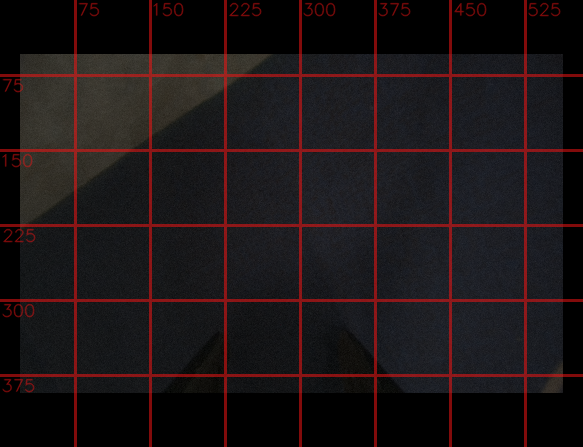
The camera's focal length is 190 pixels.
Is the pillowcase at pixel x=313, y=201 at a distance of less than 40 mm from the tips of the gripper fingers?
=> nope
